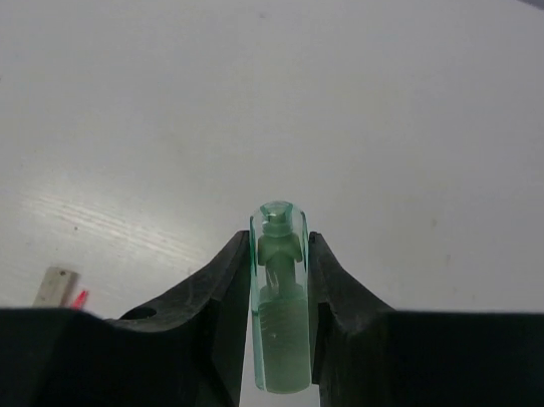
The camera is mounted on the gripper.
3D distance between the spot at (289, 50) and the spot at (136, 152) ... 0.18 meters.
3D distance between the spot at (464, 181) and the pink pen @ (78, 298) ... 0.37 meters.
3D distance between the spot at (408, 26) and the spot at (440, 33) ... 0.04 meters.
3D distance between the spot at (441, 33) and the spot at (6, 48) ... 0.44 meters.
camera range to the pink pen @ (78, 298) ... 0.34 meters.
